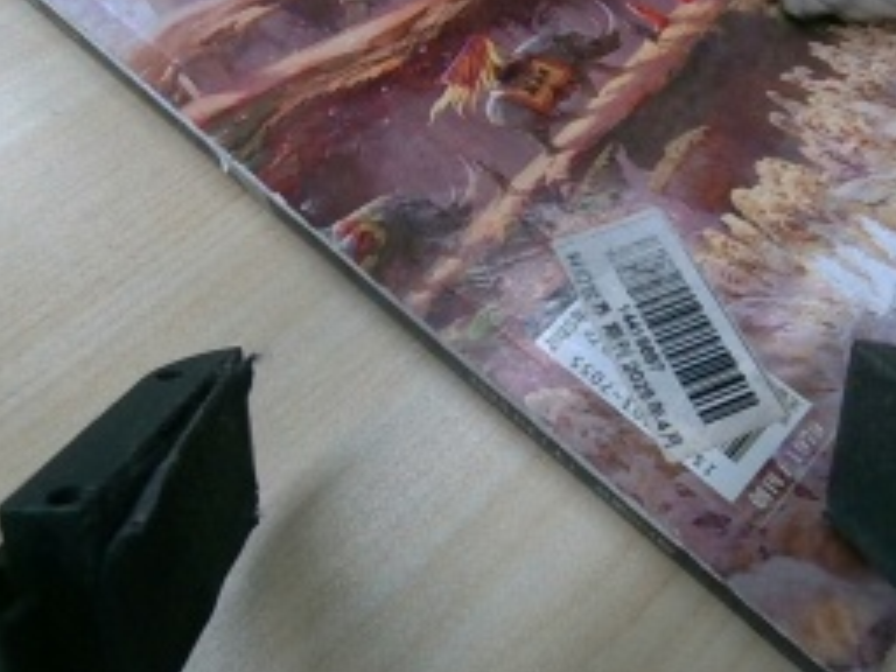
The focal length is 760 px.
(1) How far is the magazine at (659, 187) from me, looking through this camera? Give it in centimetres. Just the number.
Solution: 12.6
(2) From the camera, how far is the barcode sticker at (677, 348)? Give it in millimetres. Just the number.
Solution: 111
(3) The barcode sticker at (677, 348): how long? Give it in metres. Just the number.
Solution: 0.038
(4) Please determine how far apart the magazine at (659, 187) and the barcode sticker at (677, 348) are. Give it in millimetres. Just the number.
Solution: 30
